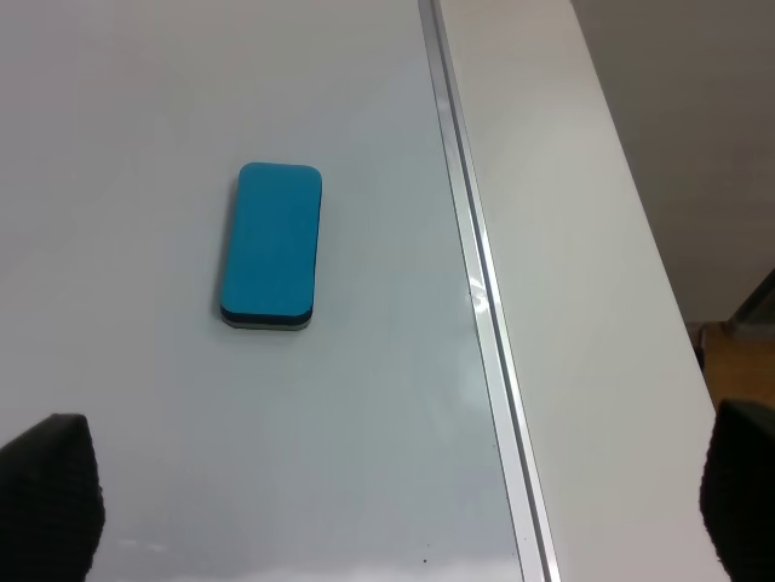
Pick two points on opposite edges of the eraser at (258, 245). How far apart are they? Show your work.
Actual size ≈ 5.4 cm
Edges: (226, 243), (317, 250)
Size in pixels = √((317 - 226)² + (250 - 243)²) = 91 px
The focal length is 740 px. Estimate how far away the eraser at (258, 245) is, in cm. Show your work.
Distance = focal length × actual size / size in pixels = 740 × 5.4 / 91 = 43.9 cm
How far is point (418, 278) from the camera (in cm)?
46.8
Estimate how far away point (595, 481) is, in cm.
39.8
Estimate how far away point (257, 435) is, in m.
0.390
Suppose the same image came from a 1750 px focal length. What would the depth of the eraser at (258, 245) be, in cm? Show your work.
Distance = focal length × actual size / size in pixels = 1750 × 5.4 / 91 = 103.8 cm
